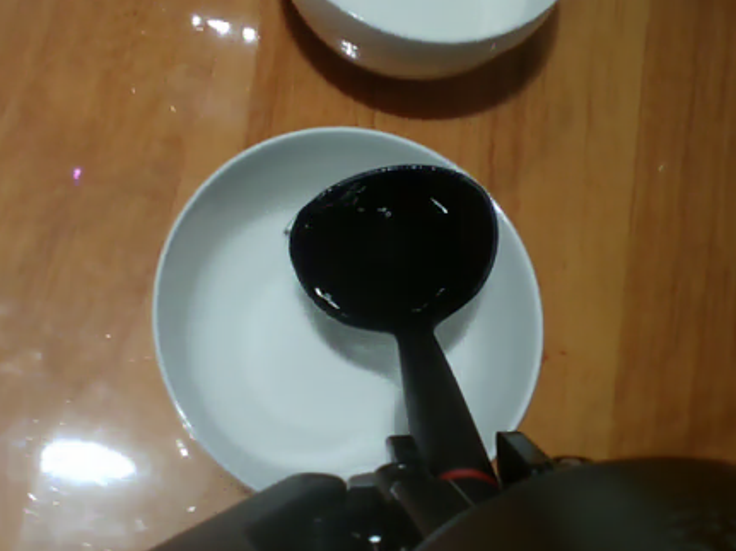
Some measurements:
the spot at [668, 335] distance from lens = 19 inches
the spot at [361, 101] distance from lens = 19 inches
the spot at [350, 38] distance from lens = 17 inches
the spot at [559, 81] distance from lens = 20 inches
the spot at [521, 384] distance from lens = 14 inches
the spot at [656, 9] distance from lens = 22 inches
